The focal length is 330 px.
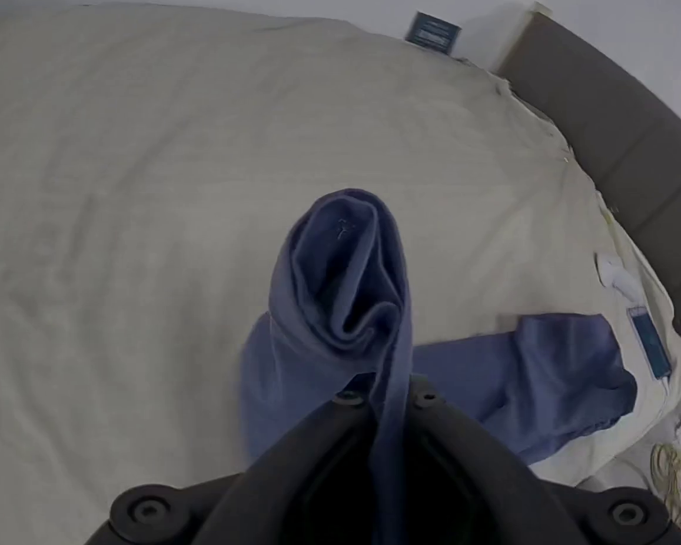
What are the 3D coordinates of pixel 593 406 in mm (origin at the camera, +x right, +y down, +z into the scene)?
(281, 168, 291)

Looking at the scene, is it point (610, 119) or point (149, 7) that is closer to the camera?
point (610, 119)

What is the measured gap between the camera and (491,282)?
40.7 cm

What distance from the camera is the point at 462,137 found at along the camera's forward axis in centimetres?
58.5

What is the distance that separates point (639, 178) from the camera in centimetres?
50.8

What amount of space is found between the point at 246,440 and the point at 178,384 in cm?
7.2

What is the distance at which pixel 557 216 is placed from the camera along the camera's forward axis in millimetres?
519

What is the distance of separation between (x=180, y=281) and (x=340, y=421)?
26.8cm

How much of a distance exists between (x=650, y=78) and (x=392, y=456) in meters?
2.148

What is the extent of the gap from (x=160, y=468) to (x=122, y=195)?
0.278 meters

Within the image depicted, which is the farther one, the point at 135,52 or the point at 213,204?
the point at 135,52

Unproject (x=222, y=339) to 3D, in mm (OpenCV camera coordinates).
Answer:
(-107, 62, 289)

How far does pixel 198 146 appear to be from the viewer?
1.284ft

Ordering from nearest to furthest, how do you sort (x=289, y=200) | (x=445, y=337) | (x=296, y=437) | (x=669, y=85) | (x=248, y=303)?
(x=296, y=437) < (x=248, y=303) < (x=445, y=337) < (x=289, y=200) < (x=669, y=85)

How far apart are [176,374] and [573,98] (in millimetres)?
1024

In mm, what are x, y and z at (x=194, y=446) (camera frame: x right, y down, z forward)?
(-121, 141, 235)

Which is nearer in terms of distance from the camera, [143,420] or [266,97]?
[143,420]

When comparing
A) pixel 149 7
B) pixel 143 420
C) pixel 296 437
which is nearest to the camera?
pixel 296 437

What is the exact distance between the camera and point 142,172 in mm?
347

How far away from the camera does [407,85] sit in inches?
25.97

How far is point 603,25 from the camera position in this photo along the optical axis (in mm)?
816

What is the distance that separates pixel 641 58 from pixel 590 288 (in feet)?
5.148

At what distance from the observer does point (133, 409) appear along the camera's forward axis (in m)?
0.232
